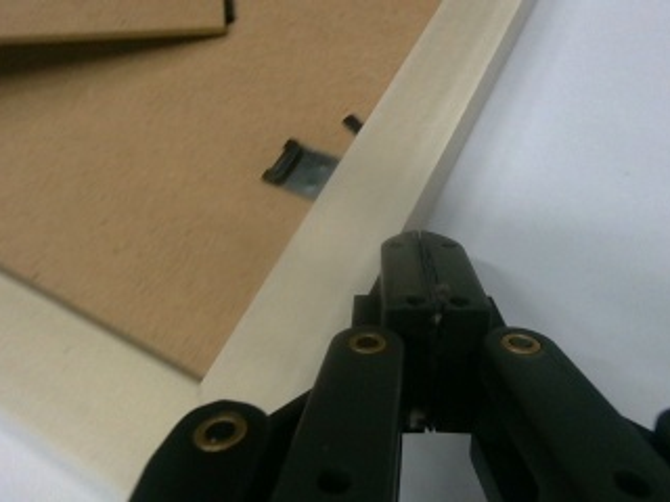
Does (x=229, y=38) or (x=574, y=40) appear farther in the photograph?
(x=229, y=38)

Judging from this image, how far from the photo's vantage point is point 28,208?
0.17 m

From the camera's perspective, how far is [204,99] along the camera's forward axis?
6.80 inches

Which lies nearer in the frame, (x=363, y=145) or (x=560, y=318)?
(x=560, y=318)

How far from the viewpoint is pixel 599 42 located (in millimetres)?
146

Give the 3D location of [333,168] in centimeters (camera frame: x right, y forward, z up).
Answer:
(0.0, 13.8, 2.5)

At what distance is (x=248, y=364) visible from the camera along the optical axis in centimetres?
10.1

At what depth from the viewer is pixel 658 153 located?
4.87 inches

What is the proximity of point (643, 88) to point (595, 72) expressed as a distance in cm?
1.6

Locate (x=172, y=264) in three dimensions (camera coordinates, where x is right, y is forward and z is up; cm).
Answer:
(-4.6, 13.3, -0.4)

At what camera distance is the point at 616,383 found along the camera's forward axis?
0.10m

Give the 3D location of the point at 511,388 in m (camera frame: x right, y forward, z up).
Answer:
(0.024, 0.059, -0.018)

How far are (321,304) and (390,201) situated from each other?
0.103 ft

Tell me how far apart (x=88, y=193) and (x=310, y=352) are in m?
0.11

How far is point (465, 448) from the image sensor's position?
0.10 m

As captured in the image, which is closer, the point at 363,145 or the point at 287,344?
the point at 287,344

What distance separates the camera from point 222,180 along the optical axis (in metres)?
0.15

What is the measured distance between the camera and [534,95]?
0.14 m

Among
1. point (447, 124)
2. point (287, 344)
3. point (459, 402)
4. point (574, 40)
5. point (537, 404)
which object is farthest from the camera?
point (574, 40)

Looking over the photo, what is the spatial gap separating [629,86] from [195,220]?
142mm

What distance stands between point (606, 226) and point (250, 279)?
0.315ft

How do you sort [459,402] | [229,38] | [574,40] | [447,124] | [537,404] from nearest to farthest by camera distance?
[537,404]
[459,402]
[447,124]
[574,40]
[229,38]

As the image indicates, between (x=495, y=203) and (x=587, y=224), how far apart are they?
0.082 feet
